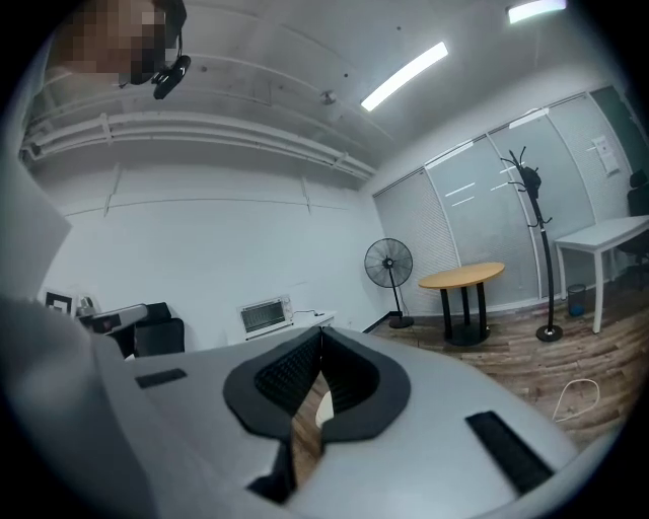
viewer distance to the spot at <268, 121>: 185 centimetres
3D dist the spot at <215, 241> to the spot at <456, 297>: 318 centimetres
distance camera to the spot at <456, 297>: 180 centimetres
spatial distance the spot at <311, 261> to the spot at <282, 317>: 94 centimetres
depth at the spot at <282, 317>: 114 centimetres
the spot at <311, 261>/the spot at <215, 241> closer to camera: the spot at <215, 241>
Distance (the spot at <203, 303>, the spot at <213, 297>): 11 centimetres
